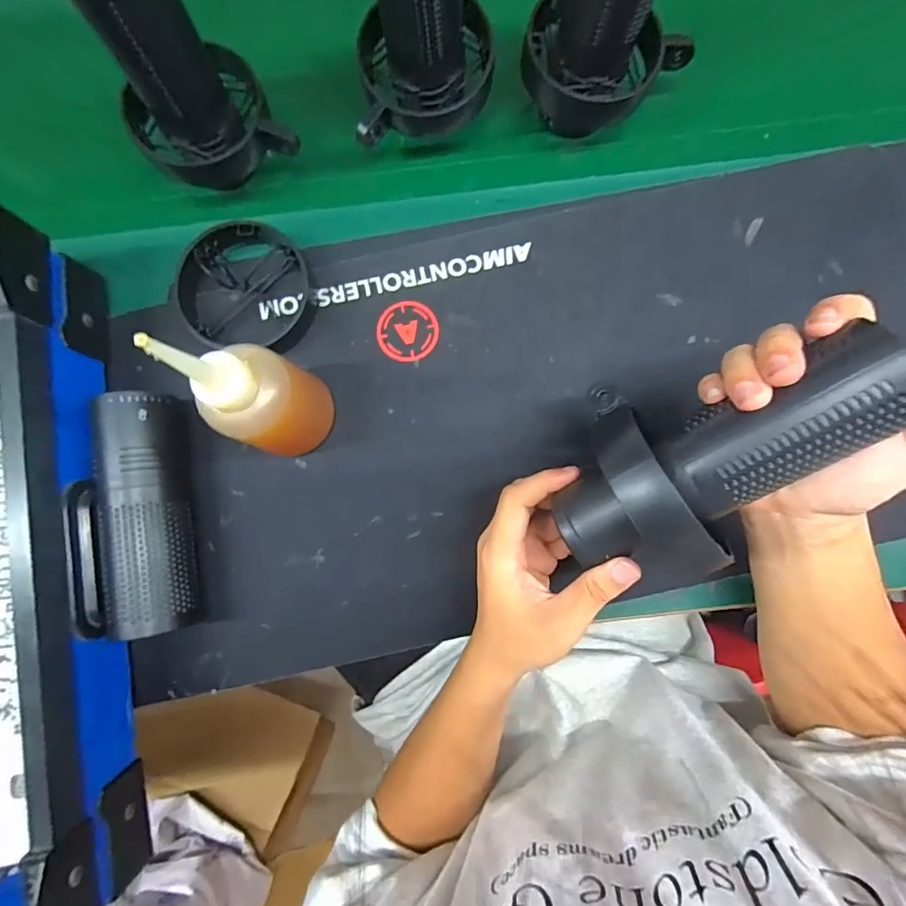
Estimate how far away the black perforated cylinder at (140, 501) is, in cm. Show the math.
Edges: (118, 392), (137, 639)
Real size ≈ 17.6 cm
Size in pixels = √((137 - 118)² + (639 - 392)²) = 248 px
Focal length ≈ 480 px
Depth = focal length · real size / size in pixels = 480 · 17.6 / 248 = 34.1 cm
